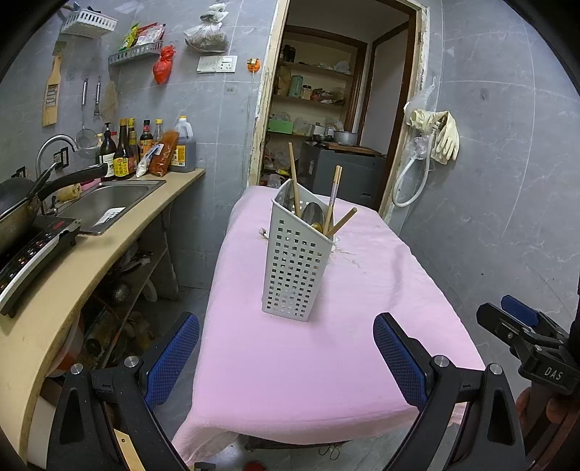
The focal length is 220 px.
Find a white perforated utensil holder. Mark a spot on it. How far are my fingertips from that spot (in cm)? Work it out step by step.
Where the fingertips would meet: at (286, 310), depth ~ 13.1 cm
White perforated utensil holder: at (299, 252), depth ~ 25.3 cm
Ahead = object depth - fingertip depth = 25.3 - 13.1 = 12.2 cm
Right of the fingertips ~ 1.5 cm
Down from the fingertips ~ -3.5 cm
Total distance = sqrt(ahead**2 + right**2 + down**2) = sqrt(12.2**2 + 1.5**2 + (-3.5)**2) = 12.8 cm
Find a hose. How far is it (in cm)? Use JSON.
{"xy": [435, 126], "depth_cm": 69.0}
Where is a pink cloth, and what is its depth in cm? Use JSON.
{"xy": [276, 378], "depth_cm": 23.0}
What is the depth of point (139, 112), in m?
0.724
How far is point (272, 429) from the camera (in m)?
0.179
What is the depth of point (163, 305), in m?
1.132
